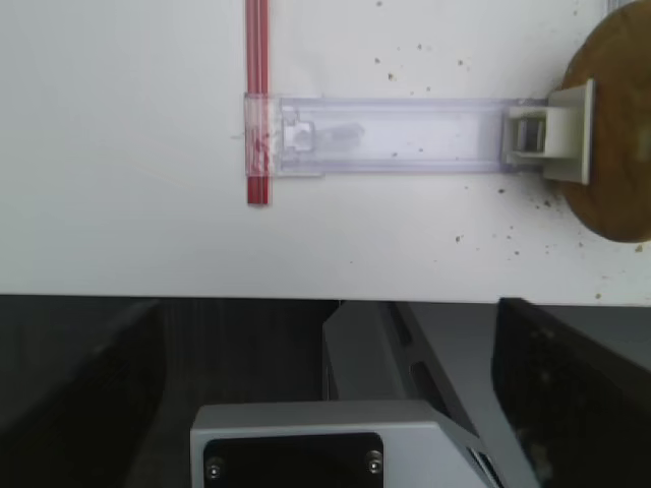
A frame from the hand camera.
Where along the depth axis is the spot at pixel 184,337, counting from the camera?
101.1 cm
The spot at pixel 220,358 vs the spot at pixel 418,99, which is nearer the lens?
the spot at pixel 418,99
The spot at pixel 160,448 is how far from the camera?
105.1 cm
